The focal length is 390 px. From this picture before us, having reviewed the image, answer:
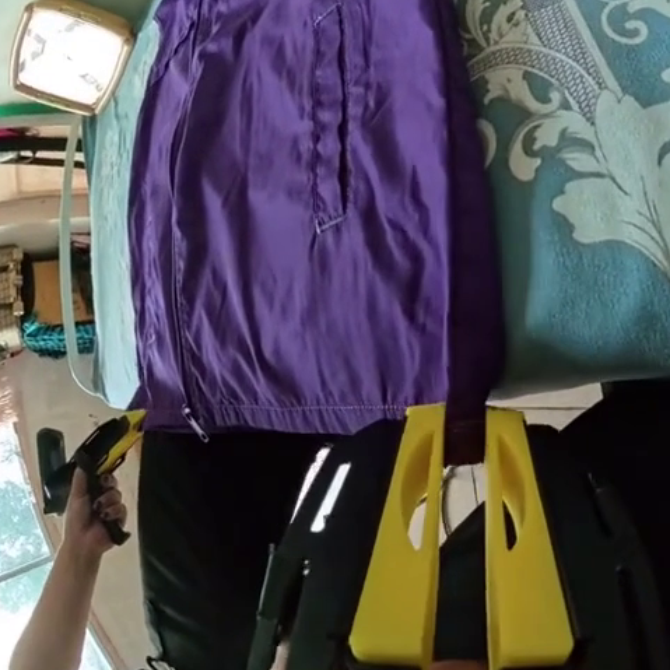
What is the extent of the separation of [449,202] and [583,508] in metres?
0.108

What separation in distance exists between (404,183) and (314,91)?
10.4 cm

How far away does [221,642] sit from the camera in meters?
0.285

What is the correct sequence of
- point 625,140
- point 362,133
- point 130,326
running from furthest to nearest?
point 130,326 > point 362,133 > point 625,140

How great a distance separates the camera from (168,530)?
0.368 m

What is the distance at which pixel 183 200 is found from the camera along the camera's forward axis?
31.9 centimetres

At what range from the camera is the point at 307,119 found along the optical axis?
21.5 cm

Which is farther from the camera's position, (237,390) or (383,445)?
(237,390)

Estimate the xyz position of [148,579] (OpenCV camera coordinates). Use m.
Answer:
(-0.216, 0.237, 0.352)

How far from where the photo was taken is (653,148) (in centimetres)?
8.7

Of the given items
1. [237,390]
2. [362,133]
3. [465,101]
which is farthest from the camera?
[237,390]

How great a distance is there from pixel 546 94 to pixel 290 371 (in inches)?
7.12

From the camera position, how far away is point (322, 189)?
0.662ft

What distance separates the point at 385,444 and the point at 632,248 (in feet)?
0.306

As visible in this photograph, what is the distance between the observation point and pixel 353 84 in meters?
0.186

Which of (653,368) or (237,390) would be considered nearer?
(653,368)

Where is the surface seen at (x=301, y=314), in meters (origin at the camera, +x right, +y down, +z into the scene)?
(-0.018, -0.011, 0.216)

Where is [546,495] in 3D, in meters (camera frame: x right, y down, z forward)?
(0.045, 0.034, 0.070)

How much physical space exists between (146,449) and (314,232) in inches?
14.50

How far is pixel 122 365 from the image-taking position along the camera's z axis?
0.698 m

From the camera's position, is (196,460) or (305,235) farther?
(196,460)

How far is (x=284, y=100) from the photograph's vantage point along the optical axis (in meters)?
0.235

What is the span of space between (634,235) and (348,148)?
137 mm
